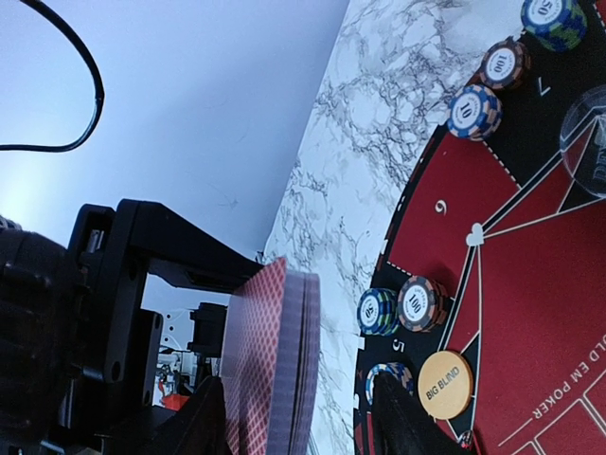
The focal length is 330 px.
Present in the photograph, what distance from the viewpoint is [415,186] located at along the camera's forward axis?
26.9 cm

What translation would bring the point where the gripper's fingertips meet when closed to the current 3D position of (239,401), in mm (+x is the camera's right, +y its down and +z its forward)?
(-20, 9, 6)

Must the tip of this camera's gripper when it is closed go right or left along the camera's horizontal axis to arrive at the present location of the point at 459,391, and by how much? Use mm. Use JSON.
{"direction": "right", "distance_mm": 105}

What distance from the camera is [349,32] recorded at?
18.50 inches

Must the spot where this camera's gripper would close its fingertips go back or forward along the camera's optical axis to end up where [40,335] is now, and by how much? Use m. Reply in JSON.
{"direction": "back", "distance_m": 0.058}

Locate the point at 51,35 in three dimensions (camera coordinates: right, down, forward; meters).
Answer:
(-0.455, -0.353, 0.419)

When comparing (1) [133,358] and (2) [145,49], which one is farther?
(2) [145,49]

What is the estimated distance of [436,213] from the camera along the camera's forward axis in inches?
9.42

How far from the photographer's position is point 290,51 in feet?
1.77

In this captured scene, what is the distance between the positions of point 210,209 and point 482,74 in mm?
567

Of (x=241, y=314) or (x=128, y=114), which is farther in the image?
(x=128, y=114)

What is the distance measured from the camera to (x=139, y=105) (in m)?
0.53

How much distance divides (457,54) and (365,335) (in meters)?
0.27

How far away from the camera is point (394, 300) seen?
0.25 metres

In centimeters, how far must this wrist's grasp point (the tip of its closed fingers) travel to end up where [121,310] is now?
7.0

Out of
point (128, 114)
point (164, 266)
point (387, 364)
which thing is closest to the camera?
point (164, 266)

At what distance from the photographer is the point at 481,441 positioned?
0.15 meters

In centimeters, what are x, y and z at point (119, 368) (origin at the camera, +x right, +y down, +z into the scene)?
(-6.7, 5.5, 10.5)

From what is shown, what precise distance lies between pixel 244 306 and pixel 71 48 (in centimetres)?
61.9

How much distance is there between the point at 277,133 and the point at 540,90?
0.50 metres

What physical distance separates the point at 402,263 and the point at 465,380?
11.5 cm

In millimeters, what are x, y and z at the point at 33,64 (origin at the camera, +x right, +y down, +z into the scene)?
(-503, -307, 435)

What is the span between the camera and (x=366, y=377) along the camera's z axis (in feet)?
0.89

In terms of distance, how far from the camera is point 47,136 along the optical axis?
1.668 ft

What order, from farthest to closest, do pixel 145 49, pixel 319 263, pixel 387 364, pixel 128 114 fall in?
pixel 128 114
pixel 145 49
pixel 319 263
pixel 387 364

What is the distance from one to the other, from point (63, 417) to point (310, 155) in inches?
19.61

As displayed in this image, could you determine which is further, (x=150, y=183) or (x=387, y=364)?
(x=150, y=183)
